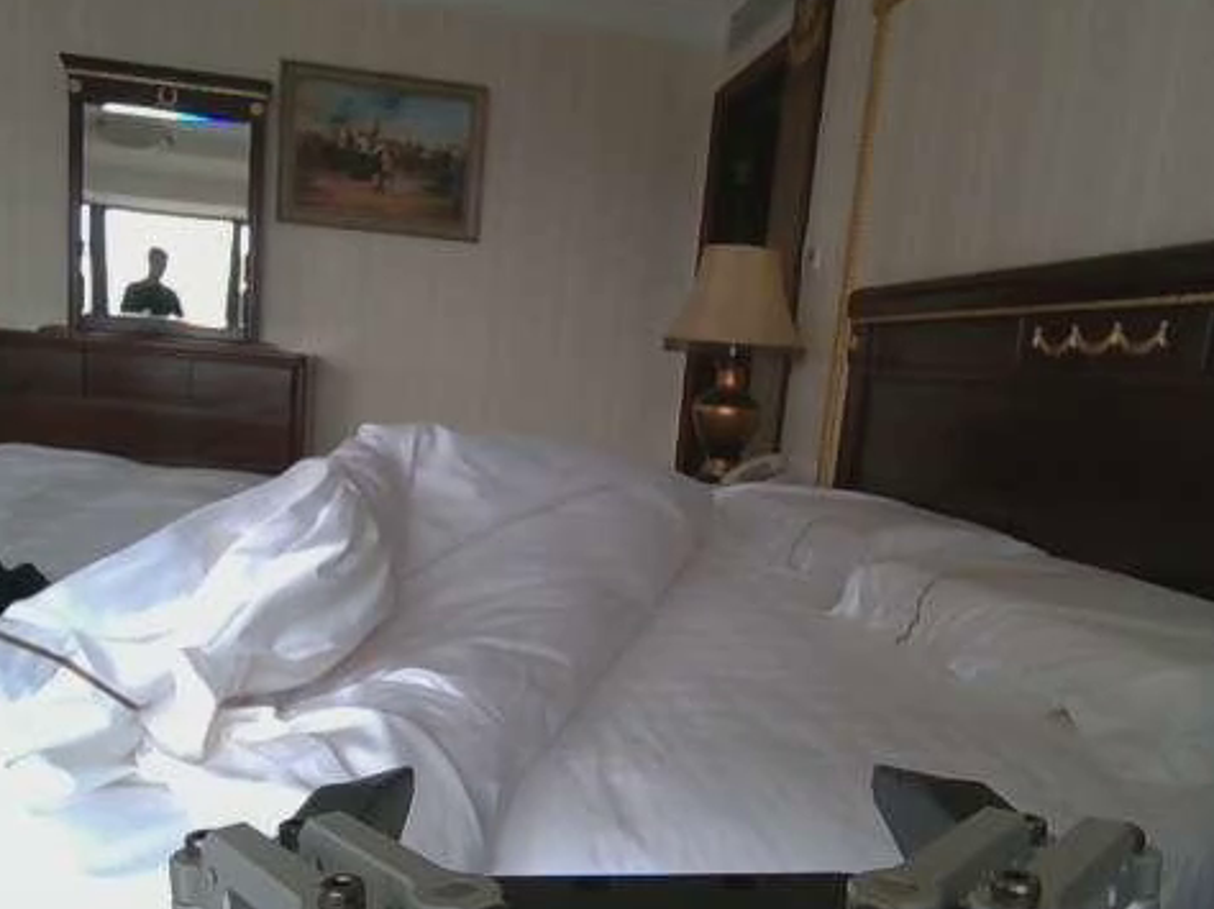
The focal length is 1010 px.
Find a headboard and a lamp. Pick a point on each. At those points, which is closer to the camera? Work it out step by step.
Headboard: at (1176, 416), depth: about 159.1 cm
Lamp: at (736, 311), depth: about 298.5 cm
Depths: 159.1 < 298.5
Answer: headboard
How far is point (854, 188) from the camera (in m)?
2.869
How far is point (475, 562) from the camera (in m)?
1.095
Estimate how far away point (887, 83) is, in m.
2.703
